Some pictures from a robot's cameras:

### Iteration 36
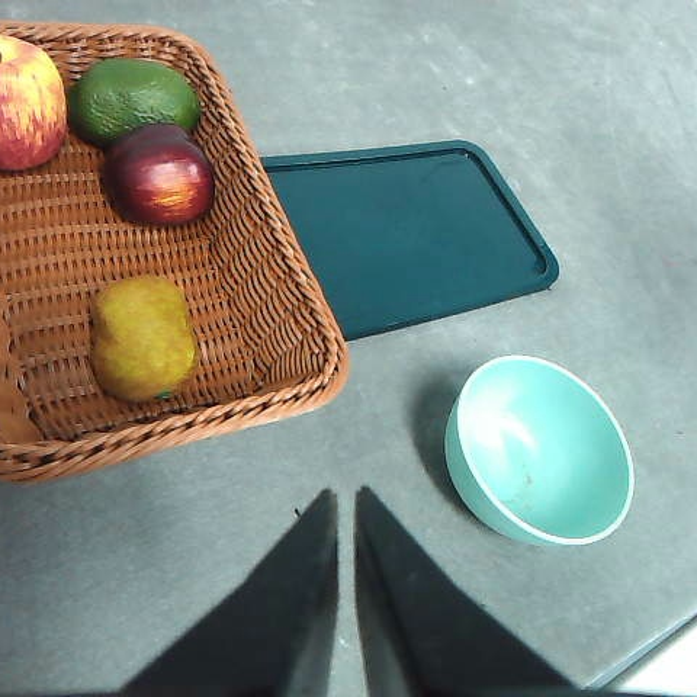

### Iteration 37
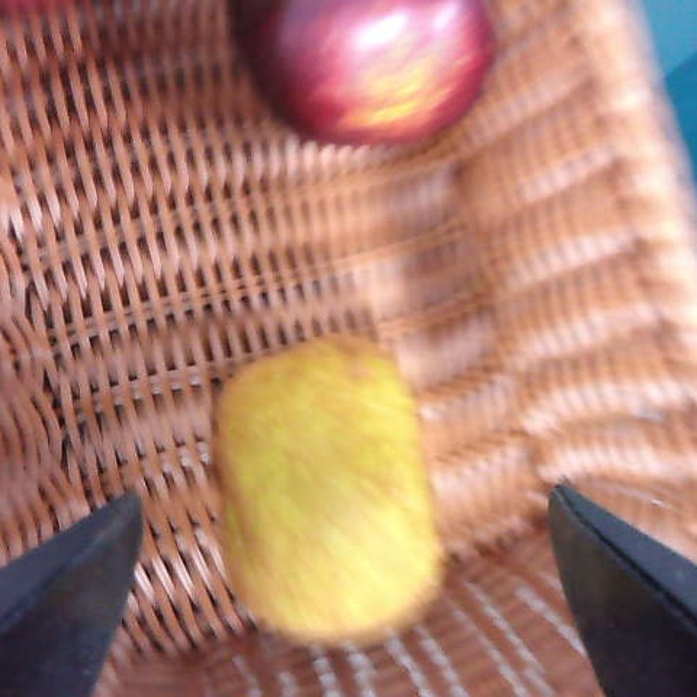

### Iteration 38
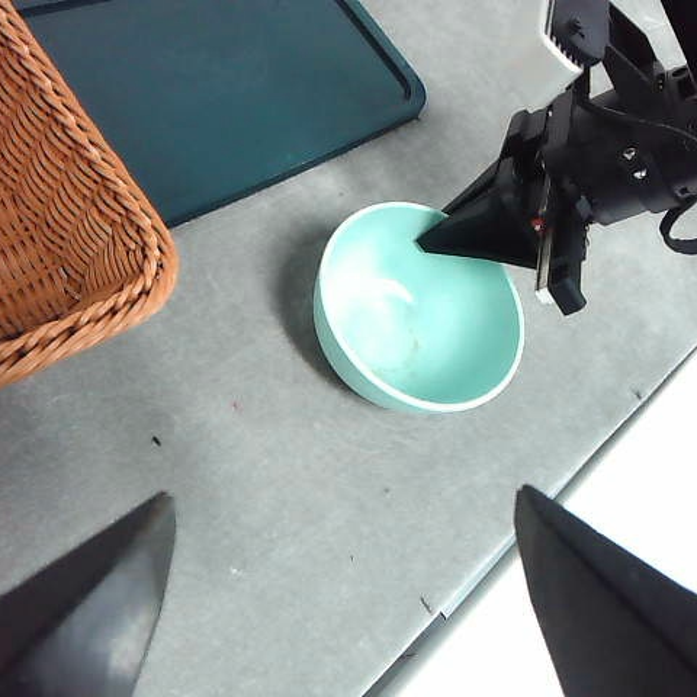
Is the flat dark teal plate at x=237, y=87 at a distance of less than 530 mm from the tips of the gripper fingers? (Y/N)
Y
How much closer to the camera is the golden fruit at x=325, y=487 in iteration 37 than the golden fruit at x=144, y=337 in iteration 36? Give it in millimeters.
194 mm
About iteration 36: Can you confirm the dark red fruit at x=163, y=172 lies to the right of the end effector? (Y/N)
N
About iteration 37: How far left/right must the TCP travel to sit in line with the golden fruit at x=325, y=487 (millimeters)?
6 mm to the left
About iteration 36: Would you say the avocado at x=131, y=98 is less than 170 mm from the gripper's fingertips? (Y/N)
N
